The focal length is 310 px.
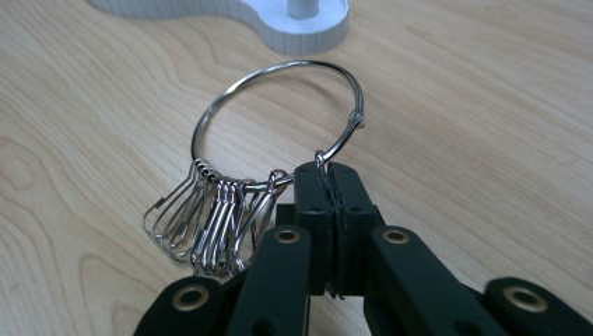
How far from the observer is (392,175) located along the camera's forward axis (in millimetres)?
142

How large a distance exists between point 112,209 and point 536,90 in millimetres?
228

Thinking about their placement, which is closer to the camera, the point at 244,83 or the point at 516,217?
the point at 516,217

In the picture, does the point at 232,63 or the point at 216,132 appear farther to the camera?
the point at 232,63

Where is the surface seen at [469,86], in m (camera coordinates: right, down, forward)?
(0.098, -0.046, 0.171)

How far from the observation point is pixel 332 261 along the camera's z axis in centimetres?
8.4

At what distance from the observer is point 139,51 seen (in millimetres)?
199

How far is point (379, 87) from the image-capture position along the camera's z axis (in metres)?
0.17

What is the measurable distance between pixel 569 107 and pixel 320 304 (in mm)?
166

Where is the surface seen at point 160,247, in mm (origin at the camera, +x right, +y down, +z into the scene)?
(-58, 34, 129)

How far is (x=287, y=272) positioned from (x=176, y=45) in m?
0.19

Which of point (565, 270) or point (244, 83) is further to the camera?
point (244, 83)

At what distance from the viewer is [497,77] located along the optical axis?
174mm

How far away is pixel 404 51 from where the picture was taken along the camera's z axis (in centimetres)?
18.8

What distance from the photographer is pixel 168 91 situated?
0.18m

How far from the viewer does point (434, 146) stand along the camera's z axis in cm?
15.0

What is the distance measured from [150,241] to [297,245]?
9.0 cm

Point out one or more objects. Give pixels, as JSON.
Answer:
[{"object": "ring", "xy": [280, 119]}]
